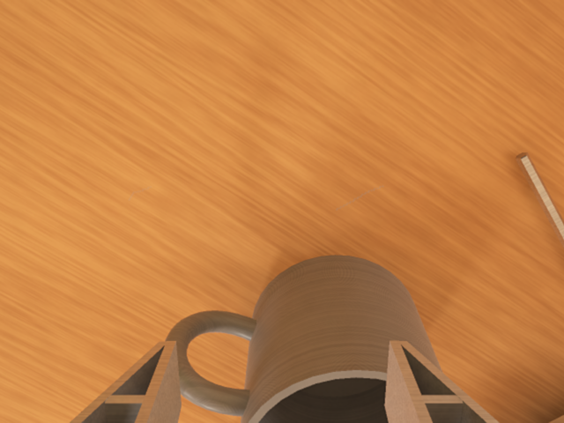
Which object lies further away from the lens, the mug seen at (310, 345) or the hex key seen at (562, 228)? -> The hex key is further.
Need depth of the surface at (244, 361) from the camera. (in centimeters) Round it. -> Maybe 29 centimeters.
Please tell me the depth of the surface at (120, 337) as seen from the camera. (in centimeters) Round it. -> Roughly 28 centimeters from the viewpoint.
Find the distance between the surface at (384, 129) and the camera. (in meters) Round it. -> Roughly 0.24 meters from the viewpoint.
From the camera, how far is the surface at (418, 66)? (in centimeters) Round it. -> It's about 23 centimeters away.
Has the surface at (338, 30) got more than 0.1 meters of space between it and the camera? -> yep
